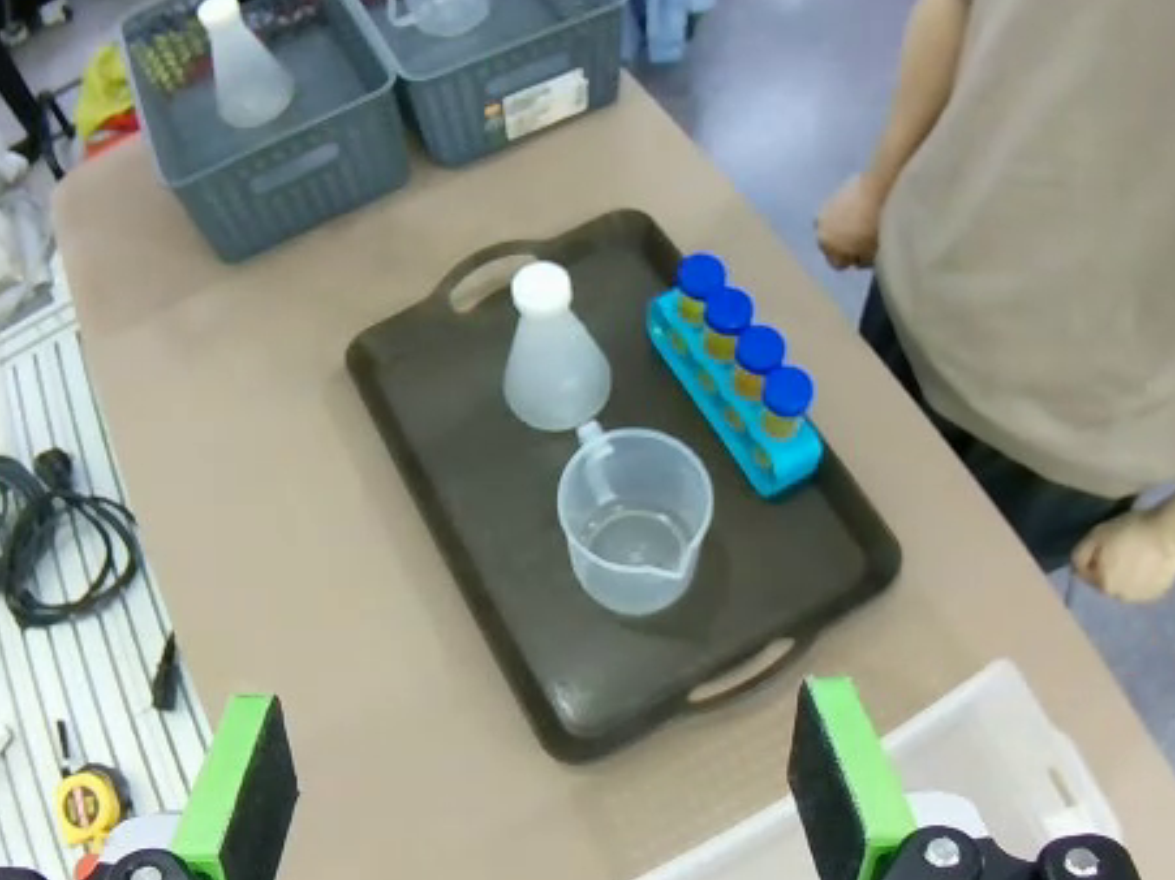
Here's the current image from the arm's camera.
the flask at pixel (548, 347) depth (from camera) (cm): 66
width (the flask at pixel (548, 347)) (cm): 6
